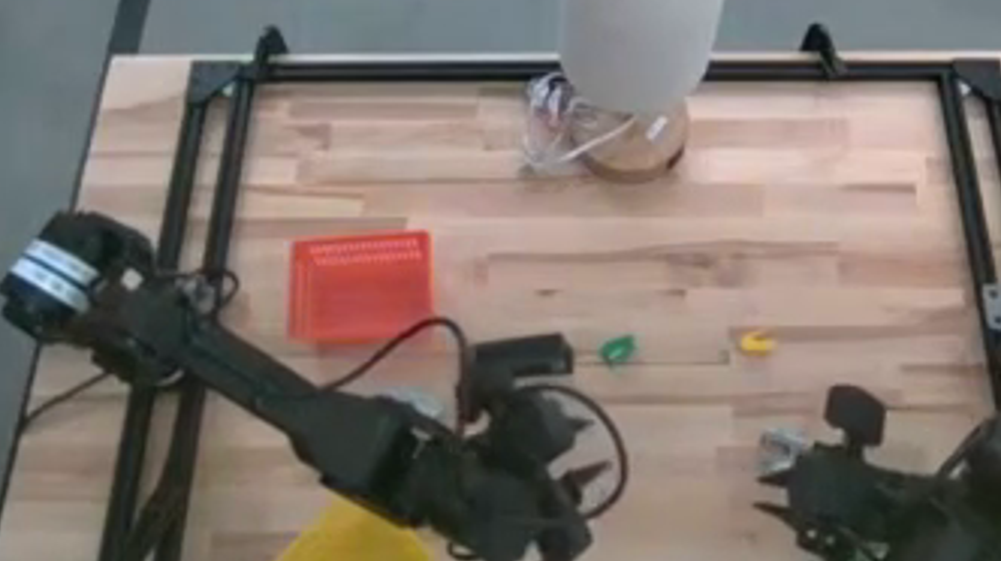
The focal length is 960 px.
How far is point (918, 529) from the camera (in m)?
0.678
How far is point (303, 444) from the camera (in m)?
0.691
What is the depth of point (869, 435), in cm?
79.8
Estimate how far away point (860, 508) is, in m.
0.730
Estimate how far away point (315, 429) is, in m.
0.696
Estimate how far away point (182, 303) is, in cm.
66.3
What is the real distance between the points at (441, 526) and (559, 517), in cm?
11.9
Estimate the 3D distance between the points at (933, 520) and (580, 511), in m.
0.270
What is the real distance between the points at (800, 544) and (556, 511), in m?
0.198
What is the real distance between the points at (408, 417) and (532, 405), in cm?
10.1
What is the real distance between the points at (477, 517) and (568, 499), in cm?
13.4
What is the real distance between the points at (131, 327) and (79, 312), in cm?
7.2
